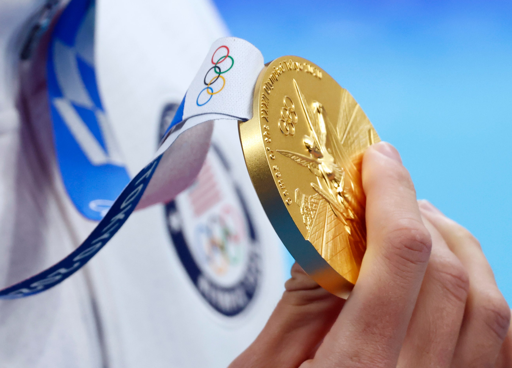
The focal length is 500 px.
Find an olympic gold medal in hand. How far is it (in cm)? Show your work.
Position in the image: (310, 167)
Endpoints: (286, 56), (341, 296)
Span in the image = √((341 − 286)² + (296 − 56)²) = 246 px
Actual span ≈ 8.4 cm
Depth = focal length × actual span ÷ span in the image = 500 × 8.4 ÷ 246 = 17.1 cm
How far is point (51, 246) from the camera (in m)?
0.252
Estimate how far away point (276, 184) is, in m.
0.149
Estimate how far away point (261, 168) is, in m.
0.149
